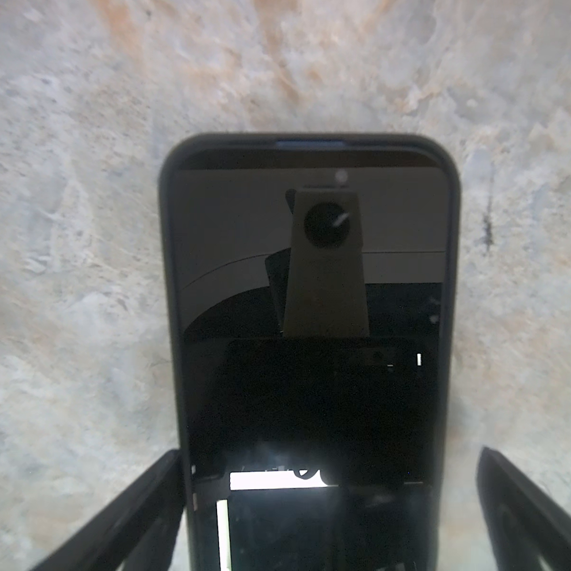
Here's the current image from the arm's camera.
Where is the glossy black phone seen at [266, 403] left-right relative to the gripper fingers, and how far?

Left 1.7 centimetres.

